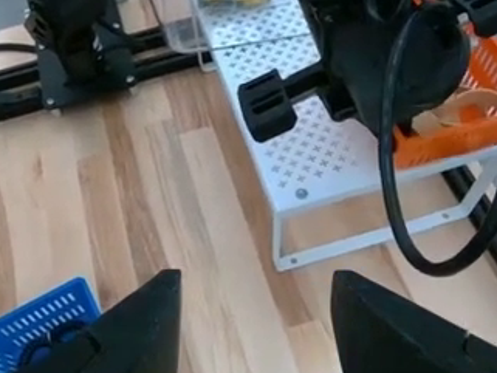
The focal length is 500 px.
**Question:** how much to nudge the hand left or right for the orange basket seen at (x=479, y=132)
**Answer:** 19.3 cm to the right.

**Question:** Is the blue basket seen at (x=65, y=304) on the gripper's right or left side?
**Answer:** Left.

**Question:** Along the gripper's pointing direction, would the blue basket seen at (x=65, y=304) lie beyond a 50 cm advance?
**Answer:** No.

**Question:** How far should I advance the hand so its fingertips are level with the orange basket seen at (x=479, y=132)?
**Answer:** ~28.1 cm.

**Question:** Need the vertical delta between the gripper's pointing axis and the blue basket seen at (x=65, y=304) in gripper coordinates.
**Answer:** 21.0 cm down.

